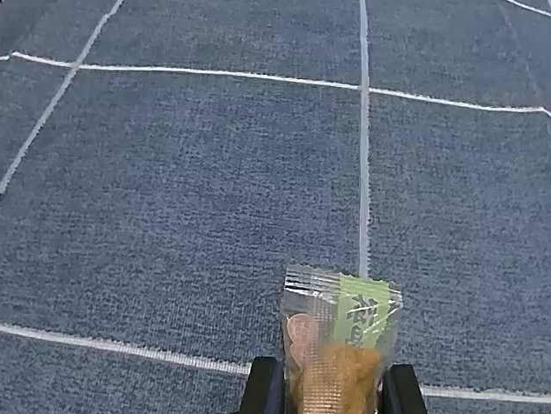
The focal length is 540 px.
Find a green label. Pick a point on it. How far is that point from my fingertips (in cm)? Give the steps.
Where the fingertips would meet: pixel (332, 390), depth ≈ 12.9 cm
Green label: pixel (362, 302), depth ≈ 13.4 cm
Forward = object depth - fingertip depth = 13.4 - 12.9 = 0.5 cm
Right of the fingertips ≈ 0.8 cm
Down from the fingertips ≈ -2.2 cm
Total distance = √(forward² + right² + down²) = √(0.5² + 0.8² + (-2.2)²) = 2.4 cm
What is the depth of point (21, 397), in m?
0.117
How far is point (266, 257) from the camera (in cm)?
15.4
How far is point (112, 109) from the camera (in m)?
0.190
